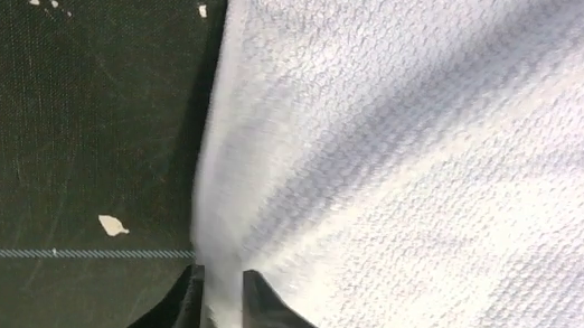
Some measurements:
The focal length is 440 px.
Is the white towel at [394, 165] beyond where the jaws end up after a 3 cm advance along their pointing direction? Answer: Yes
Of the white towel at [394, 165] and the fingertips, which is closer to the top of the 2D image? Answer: The white towel at [394, 165]
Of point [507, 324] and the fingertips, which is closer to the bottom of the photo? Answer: Point [507, 324]
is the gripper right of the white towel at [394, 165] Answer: No
